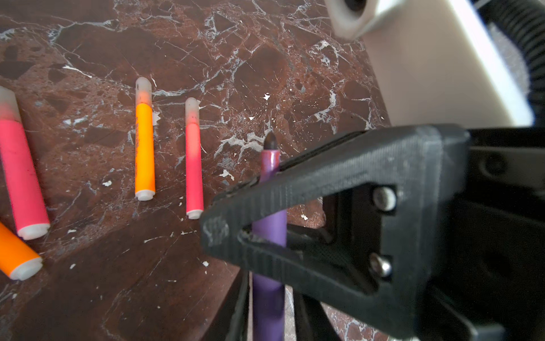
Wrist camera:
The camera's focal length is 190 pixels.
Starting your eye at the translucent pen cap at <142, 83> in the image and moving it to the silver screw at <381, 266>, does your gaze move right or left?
Right.
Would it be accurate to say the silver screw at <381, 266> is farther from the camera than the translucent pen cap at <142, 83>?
No.
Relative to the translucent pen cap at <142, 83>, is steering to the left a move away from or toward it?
Toward.
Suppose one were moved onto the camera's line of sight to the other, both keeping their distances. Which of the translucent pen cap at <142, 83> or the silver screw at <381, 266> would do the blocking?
The silver screw.
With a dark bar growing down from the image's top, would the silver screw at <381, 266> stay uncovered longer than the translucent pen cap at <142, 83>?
Yes.
